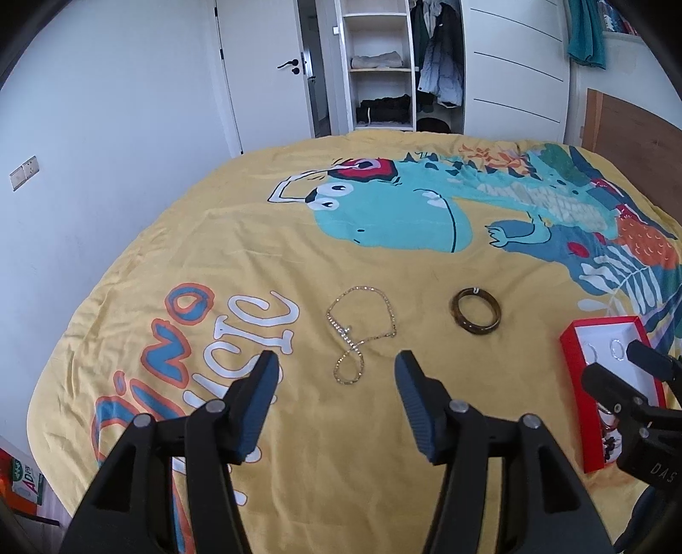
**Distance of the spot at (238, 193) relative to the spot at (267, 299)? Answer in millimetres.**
approx. 456 millimetres

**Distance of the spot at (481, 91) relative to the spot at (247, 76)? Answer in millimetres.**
approx. 1634 millimetres

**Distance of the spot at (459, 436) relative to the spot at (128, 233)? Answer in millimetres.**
approx. 1710 millimetres

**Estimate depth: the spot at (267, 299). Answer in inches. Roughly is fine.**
approx. 14 inches

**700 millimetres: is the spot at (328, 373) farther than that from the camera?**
no

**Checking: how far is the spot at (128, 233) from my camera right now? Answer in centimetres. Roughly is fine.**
approx. 115 centimetres

